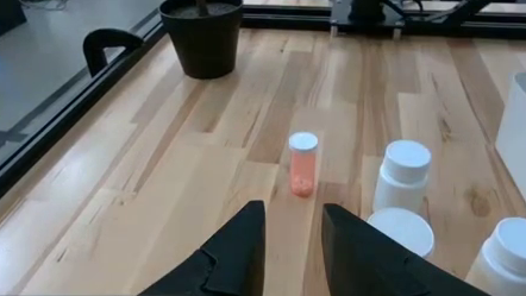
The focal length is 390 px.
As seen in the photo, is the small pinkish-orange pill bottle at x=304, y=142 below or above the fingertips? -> above
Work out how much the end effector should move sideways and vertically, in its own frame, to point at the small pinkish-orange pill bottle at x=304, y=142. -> right: 0.03 m, down: 0.05 m
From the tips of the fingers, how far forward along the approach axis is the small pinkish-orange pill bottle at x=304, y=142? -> 0.23 m
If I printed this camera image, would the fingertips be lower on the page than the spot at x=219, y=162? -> yes
